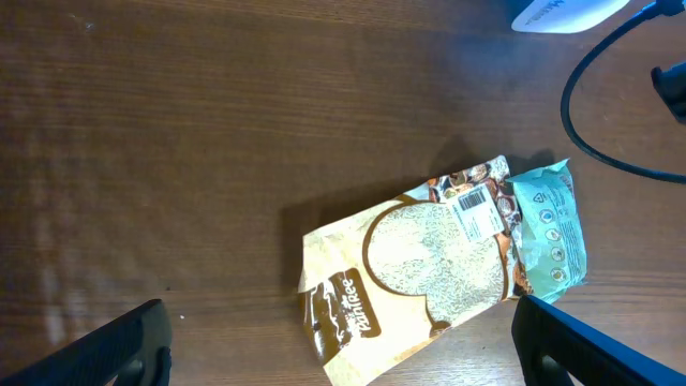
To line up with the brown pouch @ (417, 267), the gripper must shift right.
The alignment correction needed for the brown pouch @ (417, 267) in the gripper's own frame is 0.069 m to the right and 0.134 m down.
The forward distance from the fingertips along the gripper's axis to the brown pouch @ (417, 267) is 0.193 m.
